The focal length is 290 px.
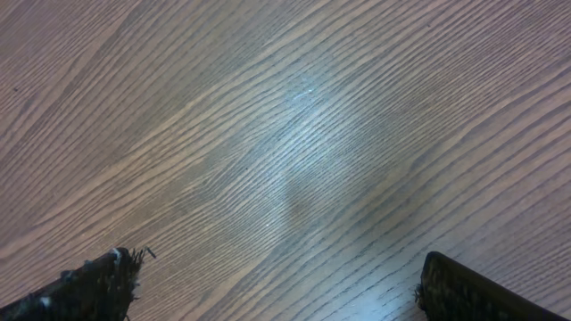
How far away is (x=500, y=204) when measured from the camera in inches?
9.31

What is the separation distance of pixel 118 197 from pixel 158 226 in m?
0.054

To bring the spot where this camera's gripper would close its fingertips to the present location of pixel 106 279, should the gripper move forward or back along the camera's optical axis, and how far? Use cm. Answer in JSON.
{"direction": "back", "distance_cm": 1.7}

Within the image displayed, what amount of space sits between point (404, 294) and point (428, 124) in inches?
5.85

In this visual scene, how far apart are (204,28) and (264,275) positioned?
0.805ft

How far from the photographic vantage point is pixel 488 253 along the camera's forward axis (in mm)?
238

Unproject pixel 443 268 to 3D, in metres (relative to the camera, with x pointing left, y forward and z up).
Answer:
(-0.047, 0.084, -0.032)

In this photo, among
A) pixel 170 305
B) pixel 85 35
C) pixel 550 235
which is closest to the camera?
pixel 550 235

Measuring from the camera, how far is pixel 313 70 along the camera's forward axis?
0.264m

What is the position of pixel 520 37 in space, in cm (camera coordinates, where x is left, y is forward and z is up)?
(-19.5, 23.5, 9.9)

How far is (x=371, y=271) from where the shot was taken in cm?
25.4

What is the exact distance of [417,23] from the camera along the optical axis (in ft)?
0.816

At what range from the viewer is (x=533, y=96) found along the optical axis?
233 mm

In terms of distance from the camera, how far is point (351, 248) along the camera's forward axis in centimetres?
25.7

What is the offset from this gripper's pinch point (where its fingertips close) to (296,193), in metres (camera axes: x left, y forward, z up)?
(-0.013, 0.171, 0.003)

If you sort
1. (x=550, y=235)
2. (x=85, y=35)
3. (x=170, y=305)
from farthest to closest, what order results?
(x=85, y=35), (x=170, y=305), (x=550, y=235)

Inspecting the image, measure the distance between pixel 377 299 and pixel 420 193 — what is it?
0.329 ft

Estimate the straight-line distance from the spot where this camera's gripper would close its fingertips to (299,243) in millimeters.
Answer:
177

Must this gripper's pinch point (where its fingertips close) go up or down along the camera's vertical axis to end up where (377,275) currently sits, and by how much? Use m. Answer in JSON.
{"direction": "down", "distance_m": 0.068}

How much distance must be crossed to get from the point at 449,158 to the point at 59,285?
263 mm

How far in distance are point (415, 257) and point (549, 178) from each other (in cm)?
12.3

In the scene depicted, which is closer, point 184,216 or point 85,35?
point 184,216

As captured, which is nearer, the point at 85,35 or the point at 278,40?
the point at 278,40

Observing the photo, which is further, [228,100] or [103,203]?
[103,203]

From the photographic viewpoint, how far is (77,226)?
30.7cm

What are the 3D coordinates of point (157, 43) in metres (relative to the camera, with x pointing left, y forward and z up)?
(0.127, 0.292, 0.118)

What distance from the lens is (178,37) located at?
0.288 meters
